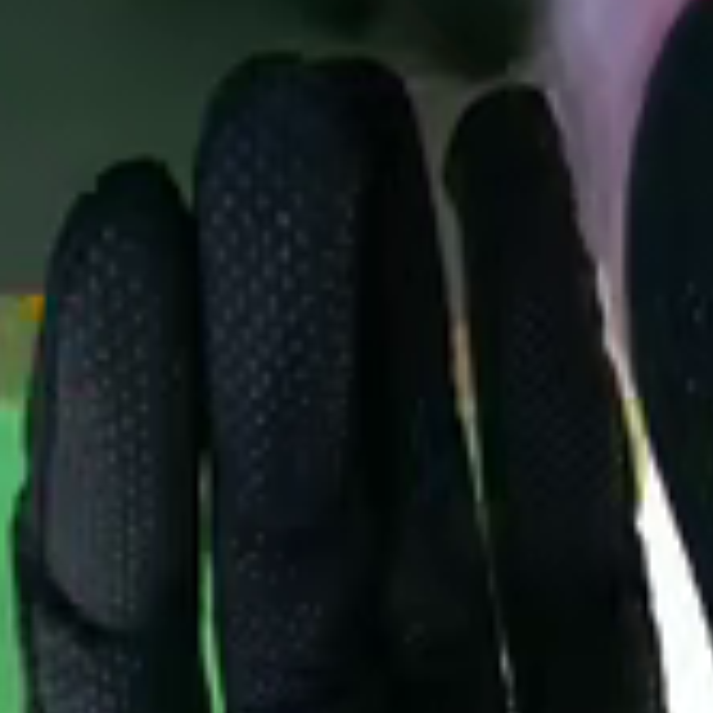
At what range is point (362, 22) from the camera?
0.447 ft

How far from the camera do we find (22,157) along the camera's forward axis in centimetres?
15.7

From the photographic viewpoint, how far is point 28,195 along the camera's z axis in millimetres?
169

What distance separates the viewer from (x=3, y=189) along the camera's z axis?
16.6 cm

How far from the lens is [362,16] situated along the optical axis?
0.134m
